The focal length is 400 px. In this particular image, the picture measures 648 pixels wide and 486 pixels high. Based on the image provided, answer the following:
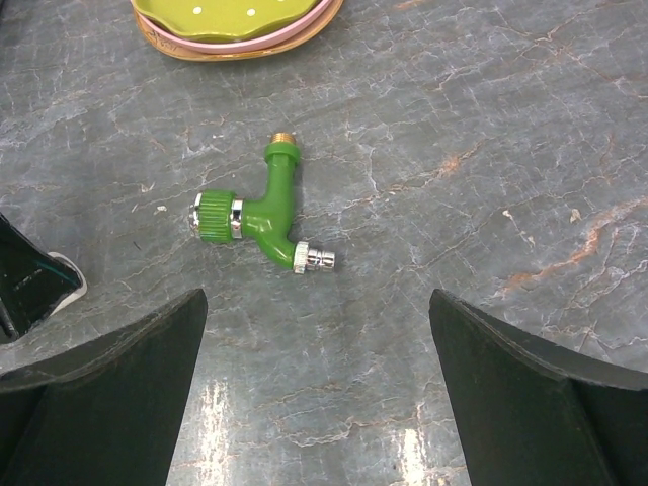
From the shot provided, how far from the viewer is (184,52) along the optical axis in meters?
0.331

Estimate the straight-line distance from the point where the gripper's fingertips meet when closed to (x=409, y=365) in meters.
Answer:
0.143

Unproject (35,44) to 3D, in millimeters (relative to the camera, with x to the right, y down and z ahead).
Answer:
(-281, -196, 385)

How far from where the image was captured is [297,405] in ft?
0.859

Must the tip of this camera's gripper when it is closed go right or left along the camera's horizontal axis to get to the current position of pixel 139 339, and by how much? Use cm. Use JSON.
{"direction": "left", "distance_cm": 4.3}

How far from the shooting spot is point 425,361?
0.865 feet

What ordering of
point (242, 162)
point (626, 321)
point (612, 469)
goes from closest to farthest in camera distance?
point (612, 469) → point (626, 321) → point (242, 162)

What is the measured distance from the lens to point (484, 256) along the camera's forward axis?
0.928 feet

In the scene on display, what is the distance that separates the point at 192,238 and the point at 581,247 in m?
0.286

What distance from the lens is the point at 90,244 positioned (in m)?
0.312

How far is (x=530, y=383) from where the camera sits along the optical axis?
0.079m

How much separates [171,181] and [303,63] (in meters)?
0.155

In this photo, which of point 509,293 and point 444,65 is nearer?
point 509,293

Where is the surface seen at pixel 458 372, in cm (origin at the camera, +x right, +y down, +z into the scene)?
(4.1, 3.9, 12.0)

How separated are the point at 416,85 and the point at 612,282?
21.0 cm

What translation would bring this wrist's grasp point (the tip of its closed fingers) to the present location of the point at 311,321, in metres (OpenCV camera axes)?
(-0.006, 0.034, 0.130)

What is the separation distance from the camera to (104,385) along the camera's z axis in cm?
8.1

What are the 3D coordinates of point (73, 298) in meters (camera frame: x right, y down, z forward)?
(-0.181, 0.039, 0.285)

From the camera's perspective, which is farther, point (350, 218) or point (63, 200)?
point (63, 200)

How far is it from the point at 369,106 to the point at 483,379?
0.897 ft

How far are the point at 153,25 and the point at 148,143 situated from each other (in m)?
0.096

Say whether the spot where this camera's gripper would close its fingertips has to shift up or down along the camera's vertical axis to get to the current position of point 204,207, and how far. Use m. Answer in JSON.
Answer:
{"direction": "up", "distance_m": 0.046}

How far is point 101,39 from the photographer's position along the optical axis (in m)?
0.380

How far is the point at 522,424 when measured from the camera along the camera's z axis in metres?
0.082

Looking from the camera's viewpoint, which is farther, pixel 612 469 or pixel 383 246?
pixel 383 246

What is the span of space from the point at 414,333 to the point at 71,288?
233mm

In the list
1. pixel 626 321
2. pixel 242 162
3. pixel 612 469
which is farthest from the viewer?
pixel 242 162
